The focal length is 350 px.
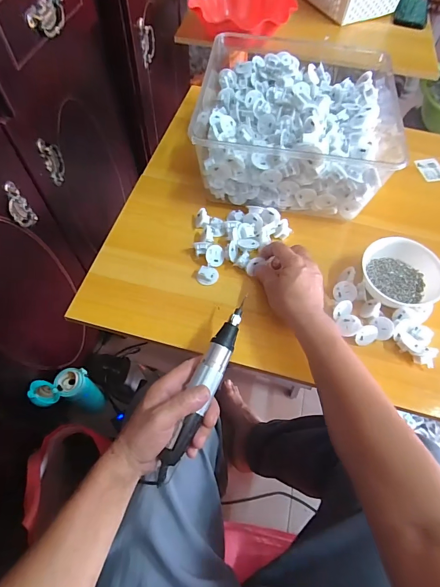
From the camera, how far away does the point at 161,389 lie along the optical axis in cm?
40.4

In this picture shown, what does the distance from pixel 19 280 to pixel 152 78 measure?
0.53m

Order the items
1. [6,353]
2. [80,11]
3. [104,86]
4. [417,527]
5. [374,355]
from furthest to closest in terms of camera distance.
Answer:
[104,86], [6,353], [80,11], [374,355], [417,527]

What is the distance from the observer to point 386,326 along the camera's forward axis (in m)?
0.49

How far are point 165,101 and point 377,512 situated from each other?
0.96 metres

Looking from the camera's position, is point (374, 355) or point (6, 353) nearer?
point (374, 355)

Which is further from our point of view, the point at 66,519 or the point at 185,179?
the point at 185,179

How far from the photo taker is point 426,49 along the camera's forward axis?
0.76 meters

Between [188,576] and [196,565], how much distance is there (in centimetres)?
1.4

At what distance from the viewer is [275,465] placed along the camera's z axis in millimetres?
677

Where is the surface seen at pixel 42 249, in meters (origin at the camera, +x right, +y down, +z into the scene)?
(-0.320, -0.080, 0.632)

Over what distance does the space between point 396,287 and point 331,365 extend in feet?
0.71

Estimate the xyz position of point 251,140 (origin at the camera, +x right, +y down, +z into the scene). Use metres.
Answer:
(0.050, -0.239, 0.547)

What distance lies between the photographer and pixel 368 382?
0.36 meters

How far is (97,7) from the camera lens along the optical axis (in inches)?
23.76

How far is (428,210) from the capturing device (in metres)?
0.61

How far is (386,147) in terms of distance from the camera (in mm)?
552

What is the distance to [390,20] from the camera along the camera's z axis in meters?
0.82

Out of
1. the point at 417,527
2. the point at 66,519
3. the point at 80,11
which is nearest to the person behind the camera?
the point at 417,527

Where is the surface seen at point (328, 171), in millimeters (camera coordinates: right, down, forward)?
(154, -172, 496)

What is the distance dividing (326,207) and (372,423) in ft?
1.15

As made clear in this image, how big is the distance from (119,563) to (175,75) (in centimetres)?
103.4

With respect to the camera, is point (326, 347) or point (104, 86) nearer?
point (326, 347)
